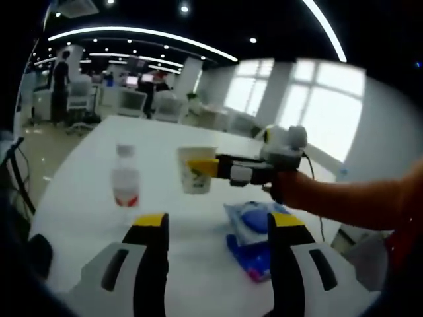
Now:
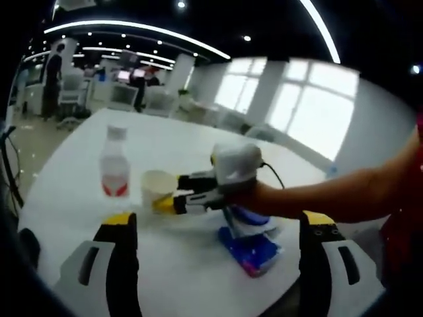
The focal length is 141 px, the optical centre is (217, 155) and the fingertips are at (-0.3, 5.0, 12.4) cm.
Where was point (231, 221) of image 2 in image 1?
[237, 230]
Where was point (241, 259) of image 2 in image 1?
[246, 266]
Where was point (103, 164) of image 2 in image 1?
[114, 177]
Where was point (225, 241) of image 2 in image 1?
[232, 248]
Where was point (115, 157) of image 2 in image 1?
[125, 170]
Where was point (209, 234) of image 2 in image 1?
[218, 241]
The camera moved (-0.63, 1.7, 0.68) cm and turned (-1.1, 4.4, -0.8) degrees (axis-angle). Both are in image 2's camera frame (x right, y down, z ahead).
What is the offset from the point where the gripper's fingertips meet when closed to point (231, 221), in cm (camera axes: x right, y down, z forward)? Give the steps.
In image 1: (237, 230)
Lens distortion: too large to triangulate
Estimated depth: about 25.0 cm
Right of the camera: about 2.7 cm
Down from the camera: about 13.0 cm
Offset = (right, down, depth) - fingertips = (2.7, 13.0, 25.0) - (-0.3, 5.0, 12.4) = (3.0, 8.0, 12.6) cm
If I closed now, would that point be between the fingertips? no
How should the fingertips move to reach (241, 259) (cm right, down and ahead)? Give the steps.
In image 1: (246, 266)
Lens distortion: too large to triangulate
Estimated depth: about 20.6 cm
Right of the camera: about 4.6 cm
Down from the camera: about 19.6 cm
Offset = (right, down, depth) - fingertips = (4.6, 19.6, 20.6) - (-0.3, 5.0, 12.4) = (4.9, 14.6, 8.2) cm
If I closed now, would that point be between the fingertips? no
